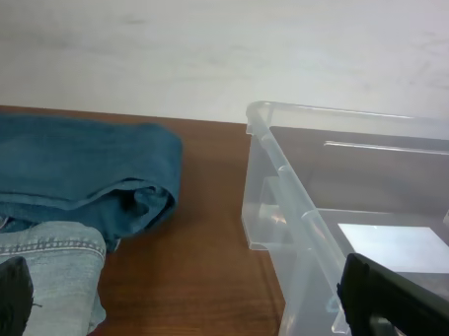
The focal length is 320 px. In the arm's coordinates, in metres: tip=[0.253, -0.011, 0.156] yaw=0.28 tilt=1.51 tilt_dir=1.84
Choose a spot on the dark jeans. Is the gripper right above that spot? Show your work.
Dark jeans: at (41, 168)
Going straight down, the gripper lands: below the image
Offset right in the image ≈ -0.143 m
Offset up in the image ≈ 0.222 m
Image right, in the arm's axes = (cos(yaw), sin(yaw)) = (cos(0.28), sin(0.28)) = (0.961, 0.276)
Image up, in the arm's axes = (-sin(yaw), cos(yaw)) = (-0.276, 0.961)
Move = offset right × image right + offset up × image up = -0.143 × (0.961, 0.276) + 0.222 × (-0.276, 0.961) = (-0.199, 0.174) m
Goal = tip + move = (0.253, -0.011) + (-0.199, 0.174) = (0.054, 0.163) m
Length of the move = √((-0.199)² + 0.174²) = 0.264 m
Lined up (within 0.02 m)? 0.264 ≥ 0.02, so no
